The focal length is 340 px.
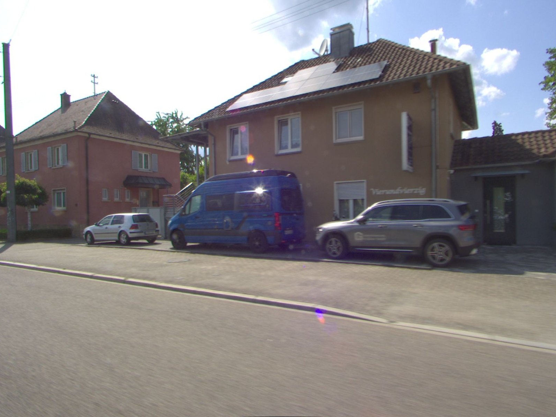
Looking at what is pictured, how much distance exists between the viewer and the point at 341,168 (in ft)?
43.4

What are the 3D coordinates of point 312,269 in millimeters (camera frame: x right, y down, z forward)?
(893, 1520, 8838)

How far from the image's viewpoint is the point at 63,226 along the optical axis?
77.9 feet

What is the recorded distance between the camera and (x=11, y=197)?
2035cm

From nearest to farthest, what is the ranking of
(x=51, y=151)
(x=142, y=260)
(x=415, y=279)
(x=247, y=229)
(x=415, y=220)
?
(x=415, y=279) → (x=415, y=220) → (x=142, y=260) → (x=247, y=229) → (x=51, y=151)

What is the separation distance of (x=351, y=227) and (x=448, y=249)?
101 inches

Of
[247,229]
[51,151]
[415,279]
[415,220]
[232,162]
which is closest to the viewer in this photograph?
[415,279]

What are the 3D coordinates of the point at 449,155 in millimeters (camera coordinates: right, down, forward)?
(5944, -1778, 11848)

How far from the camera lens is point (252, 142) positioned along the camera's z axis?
50.7 feet

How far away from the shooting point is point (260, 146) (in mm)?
15239

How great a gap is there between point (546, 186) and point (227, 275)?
10572 millimetres

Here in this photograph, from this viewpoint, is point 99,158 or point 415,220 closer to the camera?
point 415,220

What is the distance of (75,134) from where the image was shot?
75.3 ft

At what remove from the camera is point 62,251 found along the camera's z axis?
1393 cm

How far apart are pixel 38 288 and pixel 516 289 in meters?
9.75

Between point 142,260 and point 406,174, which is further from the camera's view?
point 406,174

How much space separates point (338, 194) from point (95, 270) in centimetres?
870

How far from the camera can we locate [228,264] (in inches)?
389

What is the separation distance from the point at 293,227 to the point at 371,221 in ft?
9.95

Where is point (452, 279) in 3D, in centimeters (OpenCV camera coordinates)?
(380, 149, 736)

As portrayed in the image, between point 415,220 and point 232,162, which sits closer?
point 415,220

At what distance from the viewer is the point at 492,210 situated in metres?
12.0

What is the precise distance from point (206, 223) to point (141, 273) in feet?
14.5
